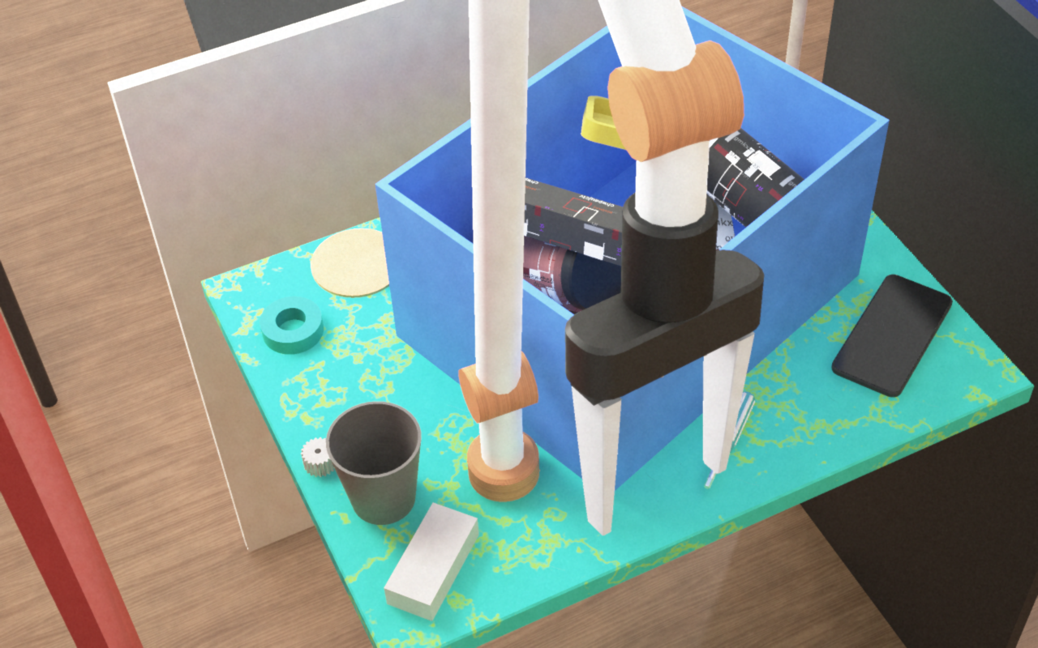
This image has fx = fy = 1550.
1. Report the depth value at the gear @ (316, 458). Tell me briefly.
Depth: 1.50 m.
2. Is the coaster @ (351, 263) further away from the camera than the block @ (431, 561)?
Yes
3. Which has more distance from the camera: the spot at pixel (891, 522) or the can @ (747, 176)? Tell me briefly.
Probably the spot at pixel (891, 522).
